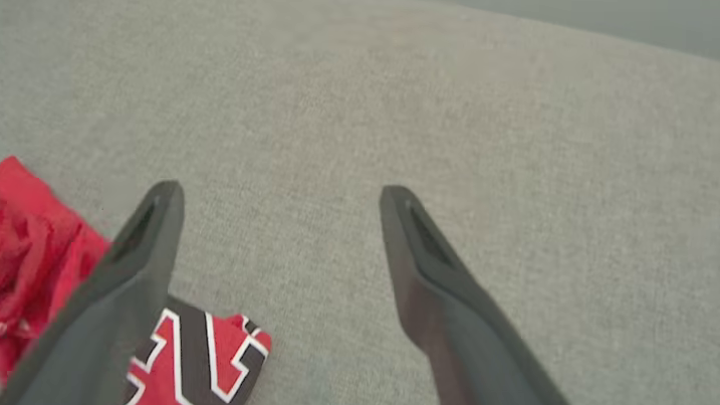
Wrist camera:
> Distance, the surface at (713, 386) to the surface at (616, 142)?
about 138 mm
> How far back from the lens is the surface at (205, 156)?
about 293 mm
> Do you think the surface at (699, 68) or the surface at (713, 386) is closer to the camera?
the surface at (713, 386)
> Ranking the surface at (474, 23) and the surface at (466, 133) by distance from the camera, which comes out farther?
the surface at (474, 23)
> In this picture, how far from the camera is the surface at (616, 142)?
about 331 mm
